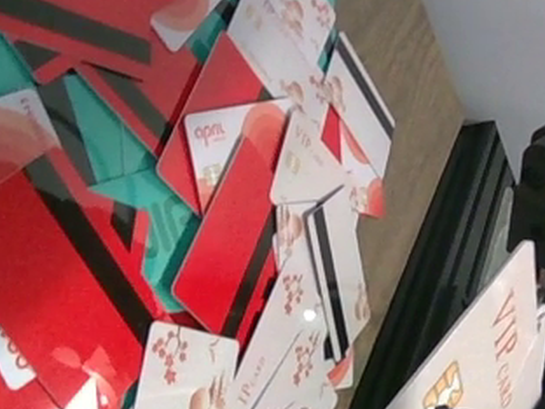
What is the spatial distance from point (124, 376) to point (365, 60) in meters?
0.278

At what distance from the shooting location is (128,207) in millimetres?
273

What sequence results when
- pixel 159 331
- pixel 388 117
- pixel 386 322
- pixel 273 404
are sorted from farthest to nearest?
1. pixel 388 117
2. pixel 386 322
3. pixel 273 404
4. pixel 159 331

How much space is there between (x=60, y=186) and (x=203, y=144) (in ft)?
0.239

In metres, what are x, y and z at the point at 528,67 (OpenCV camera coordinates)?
(0.234, -0.126, 0.603)

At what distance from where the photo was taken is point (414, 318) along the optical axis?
0.461 meters

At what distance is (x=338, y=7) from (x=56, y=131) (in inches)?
9.28

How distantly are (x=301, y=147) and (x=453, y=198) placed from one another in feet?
0.814

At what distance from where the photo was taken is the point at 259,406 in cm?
32.0

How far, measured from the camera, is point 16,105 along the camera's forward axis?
0.240 m

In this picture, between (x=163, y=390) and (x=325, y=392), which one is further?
(x=325, y=392)

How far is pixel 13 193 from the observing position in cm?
23.5

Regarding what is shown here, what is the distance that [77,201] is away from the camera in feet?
0.836

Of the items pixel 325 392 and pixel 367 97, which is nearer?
pixel 325 392

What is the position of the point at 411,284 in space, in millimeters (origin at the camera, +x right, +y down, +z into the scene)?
(98, 56, 473)

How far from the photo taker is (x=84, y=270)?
0.828 feet

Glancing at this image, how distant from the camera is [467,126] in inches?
25.95

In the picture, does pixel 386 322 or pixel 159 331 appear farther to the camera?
pixel 386 322

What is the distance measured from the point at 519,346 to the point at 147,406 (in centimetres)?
17.7

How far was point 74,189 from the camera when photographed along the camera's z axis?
25.4 cm

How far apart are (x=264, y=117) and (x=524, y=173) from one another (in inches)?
6.74

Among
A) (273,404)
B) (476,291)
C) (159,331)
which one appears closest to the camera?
(159,331)

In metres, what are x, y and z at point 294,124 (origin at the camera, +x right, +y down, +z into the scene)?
(0.012, -0.042, 0.361)
